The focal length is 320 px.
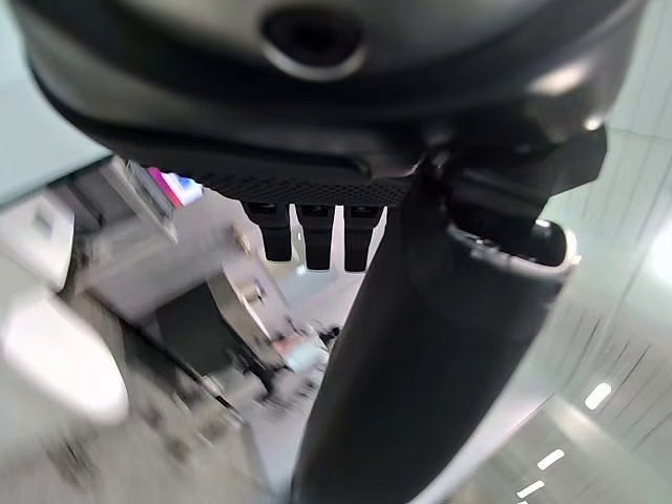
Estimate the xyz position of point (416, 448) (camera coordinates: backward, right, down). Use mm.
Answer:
(-74, 15, 43)

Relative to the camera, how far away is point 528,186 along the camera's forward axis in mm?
58

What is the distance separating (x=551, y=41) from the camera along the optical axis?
40 millimetres

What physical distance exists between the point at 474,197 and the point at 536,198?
0.43 inches

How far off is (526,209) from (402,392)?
4.5cm

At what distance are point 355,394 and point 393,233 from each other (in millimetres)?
37

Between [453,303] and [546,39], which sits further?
[453,303]

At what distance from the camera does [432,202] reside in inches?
2.46

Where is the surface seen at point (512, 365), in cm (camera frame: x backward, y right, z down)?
(-6.6, 3.4, 2.1)

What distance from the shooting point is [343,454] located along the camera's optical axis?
7.8cm

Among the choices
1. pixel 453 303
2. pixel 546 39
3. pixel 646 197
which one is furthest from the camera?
pixel 646 197

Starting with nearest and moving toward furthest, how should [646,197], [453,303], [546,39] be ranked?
[546,39], [453,303], [646,197]

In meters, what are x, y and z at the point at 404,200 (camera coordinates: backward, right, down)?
(-0.068, 0.012, -0.014)

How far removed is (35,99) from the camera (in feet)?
1.012

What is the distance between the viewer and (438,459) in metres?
0.075

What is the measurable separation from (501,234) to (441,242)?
0.013 meters

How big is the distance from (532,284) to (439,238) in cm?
1.8

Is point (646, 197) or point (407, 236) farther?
point (646, 197)

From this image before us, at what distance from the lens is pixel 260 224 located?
0.466 ft

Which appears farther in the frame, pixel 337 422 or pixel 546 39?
pixel 337 422

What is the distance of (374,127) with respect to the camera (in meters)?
0.051

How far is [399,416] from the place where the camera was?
0.233ft

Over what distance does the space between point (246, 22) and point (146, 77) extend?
0.017m
